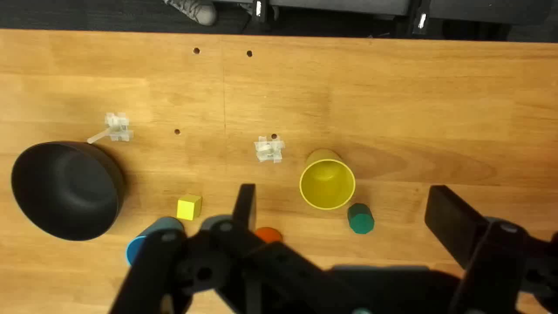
> i wonder if the green block is wider than 0.8 inches
A. No
B. Yes
B.
> distance from camera to the green block?
A. 13 inches
B. 20 inches
C. 30 inches
D. 46 inches
B.
